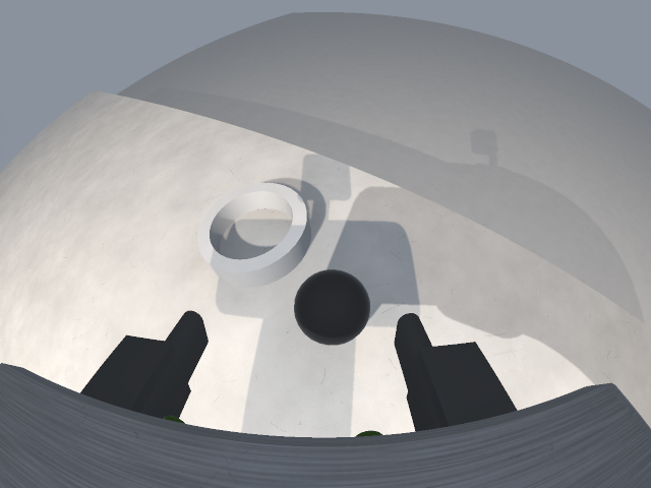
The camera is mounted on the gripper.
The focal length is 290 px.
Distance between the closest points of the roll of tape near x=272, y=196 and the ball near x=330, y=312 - 3.2 cm
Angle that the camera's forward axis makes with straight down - 37°
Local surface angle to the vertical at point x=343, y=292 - 69°
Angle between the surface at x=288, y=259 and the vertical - 1°
